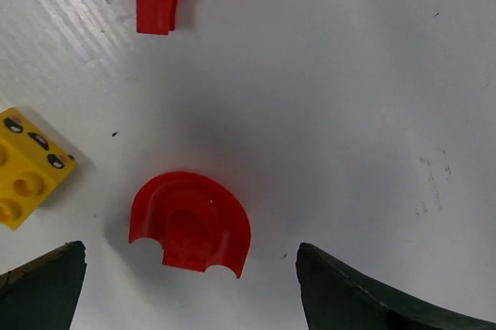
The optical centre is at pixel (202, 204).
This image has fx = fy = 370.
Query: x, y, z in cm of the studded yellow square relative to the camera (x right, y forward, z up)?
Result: -6.8, 13.0, 1.3
